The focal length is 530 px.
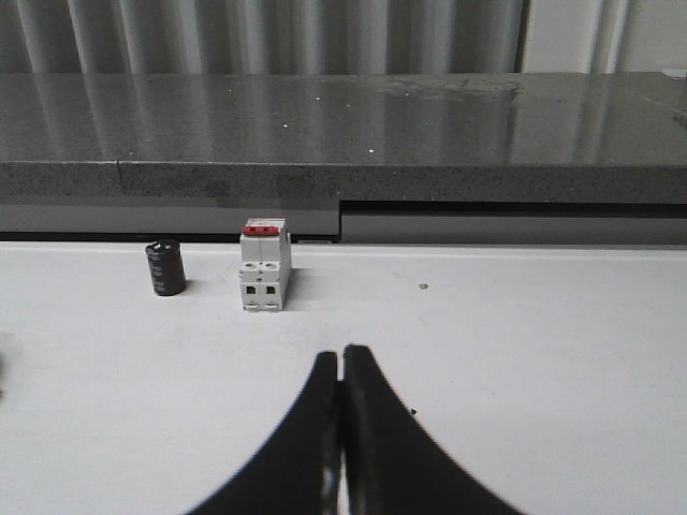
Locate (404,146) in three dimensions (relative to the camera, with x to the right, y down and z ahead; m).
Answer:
(0.072, -0.111, 0.597)

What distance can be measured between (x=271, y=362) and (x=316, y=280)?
0.129 metres

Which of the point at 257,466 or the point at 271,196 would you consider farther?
the point at 271,196

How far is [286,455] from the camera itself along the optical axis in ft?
0.243

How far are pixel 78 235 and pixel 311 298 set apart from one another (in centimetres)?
29.7

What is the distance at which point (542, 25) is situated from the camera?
0.964 meters

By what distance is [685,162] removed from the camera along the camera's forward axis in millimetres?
534

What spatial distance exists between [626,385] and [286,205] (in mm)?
360

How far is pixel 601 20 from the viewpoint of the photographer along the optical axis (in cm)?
95.7

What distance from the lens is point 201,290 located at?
50.8cm

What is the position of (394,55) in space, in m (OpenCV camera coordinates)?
(0.102, -0.354, 0.990)

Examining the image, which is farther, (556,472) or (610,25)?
(610,25)

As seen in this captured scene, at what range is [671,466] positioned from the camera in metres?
0.316

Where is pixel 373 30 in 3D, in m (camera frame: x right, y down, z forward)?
(0.060, -0.391, 0.968)

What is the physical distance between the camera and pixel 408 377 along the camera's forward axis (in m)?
0.392

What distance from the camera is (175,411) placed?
14.35 inches

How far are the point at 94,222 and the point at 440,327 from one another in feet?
1.298

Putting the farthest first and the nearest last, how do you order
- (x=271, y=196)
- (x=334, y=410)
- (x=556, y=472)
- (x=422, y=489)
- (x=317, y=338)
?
(x=271, y=196)
(x=317, y=338)
(x=556, y=472)
(x=334, y=410)
(x=422, y=489)

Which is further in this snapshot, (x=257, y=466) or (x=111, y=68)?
(x=111, y=68)

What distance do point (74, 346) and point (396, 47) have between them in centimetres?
78.1

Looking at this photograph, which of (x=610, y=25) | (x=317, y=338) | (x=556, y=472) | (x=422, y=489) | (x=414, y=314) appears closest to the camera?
(x=422, y=489)

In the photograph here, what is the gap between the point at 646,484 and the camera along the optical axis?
306 millimetres

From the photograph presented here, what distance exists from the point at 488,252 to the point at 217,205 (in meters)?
0.298
